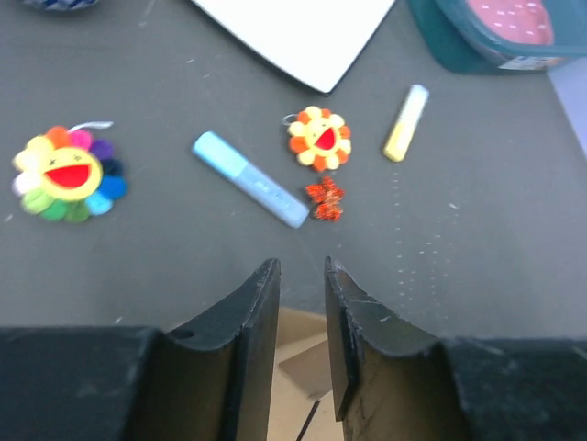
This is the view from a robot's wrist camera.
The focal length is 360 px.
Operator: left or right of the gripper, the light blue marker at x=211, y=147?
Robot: left
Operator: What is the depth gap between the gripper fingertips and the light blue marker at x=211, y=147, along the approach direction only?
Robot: ~0.167 m
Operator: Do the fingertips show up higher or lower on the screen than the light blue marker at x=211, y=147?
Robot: lower
